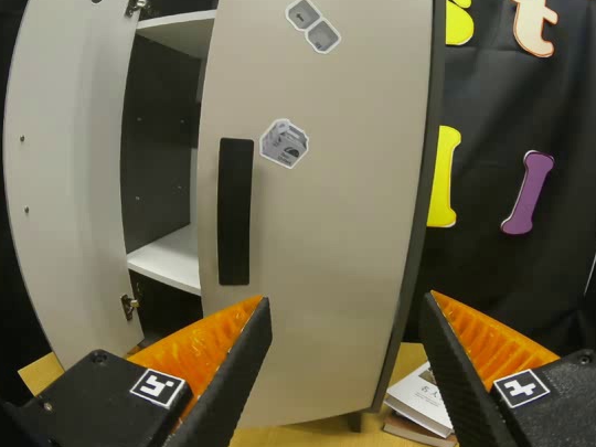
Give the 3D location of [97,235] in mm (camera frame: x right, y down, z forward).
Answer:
(-336, 34, 476)

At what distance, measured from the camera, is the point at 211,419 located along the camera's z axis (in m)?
0.079

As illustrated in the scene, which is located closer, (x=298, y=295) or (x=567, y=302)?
(x=298, y=295)

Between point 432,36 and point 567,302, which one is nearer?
point 432,36

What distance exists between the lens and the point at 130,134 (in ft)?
1.684

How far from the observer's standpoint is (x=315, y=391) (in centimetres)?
41.8

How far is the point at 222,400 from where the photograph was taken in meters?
0.091

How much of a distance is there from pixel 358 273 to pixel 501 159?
2.411ft

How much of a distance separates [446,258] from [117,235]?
2.877 ft

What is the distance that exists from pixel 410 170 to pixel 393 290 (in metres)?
0.163

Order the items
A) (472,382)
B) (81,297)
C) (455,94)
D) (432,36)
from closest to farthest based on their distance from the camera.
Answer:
(472,382) → (432,36) → (81,297) → (455,94)

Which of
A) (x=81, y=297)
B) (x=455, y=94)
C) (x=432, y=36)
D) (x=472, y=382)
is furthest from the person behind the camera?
(x=455, y=94)

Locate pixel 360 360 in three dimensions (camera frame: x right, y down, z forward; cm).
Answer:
(7.7, 21.4, 41.2)

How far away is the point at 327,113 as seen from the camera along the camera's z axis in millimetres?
302

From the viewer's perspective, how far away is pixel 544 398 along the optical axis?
0.183ft

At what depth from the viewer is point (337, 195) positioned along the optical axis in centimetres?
33.2

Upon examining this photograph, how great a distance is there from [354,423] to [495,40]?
1171 millimetres

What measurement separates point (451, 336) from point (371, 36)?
31.6 cm

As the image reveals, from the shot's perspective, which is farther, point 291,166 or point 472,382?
point 291,166

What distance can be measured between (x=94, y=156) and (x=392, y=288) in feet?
1.592

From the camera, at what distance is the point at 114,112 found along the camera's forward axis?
458 mm

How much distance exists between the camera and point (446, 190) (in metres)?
0.878

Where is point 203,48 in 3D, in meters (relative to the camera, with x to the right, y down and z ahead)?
(-0.195, -0.371, 0.537)
